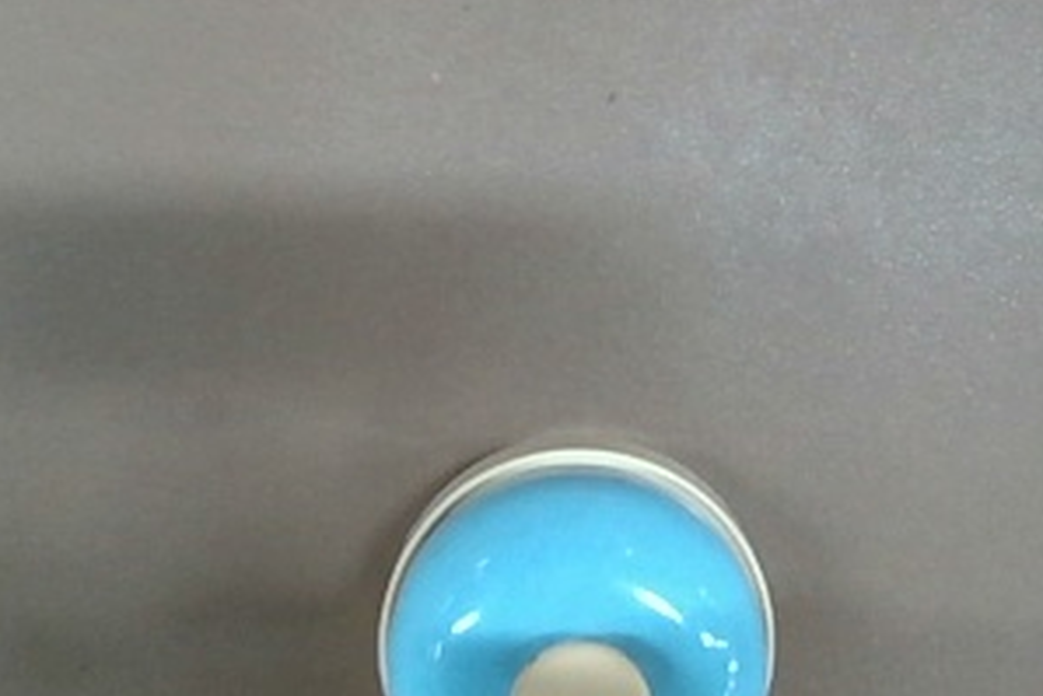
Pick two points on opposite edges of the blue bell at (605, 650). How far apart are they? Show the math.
Real size ≈ 5.8 cm
Edge pixels: (383, 650), (771, 650)
Size in pixels = 771 − 383 = 388 px
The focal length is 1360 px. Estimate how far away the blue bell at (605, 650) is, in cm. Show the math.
Depth = focal length × real size / size in pixels = 1360 × 5.8 / 388 = 20.3 cm
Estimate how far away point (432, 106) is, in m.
0.224
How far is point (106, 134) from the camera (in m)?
0.222
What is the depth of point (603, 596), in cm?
19.2
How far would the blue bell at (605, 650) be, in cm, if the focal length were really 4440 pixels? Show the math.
Depth = focal length × real size / size in pixels = 4440 × 5.8 / 388 = 66.4 cm
